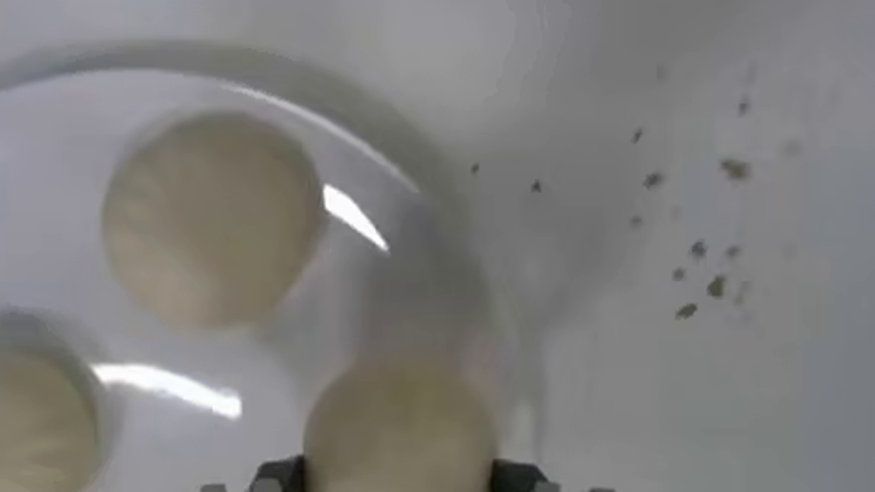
The round cream-white dough bun at (x=215, y=198) — how wide is it in reality?
approximately 4.0 in
Quick one: depth of the round cream-white dough bun at (x=215, y=198)?
approximately 10.5 in
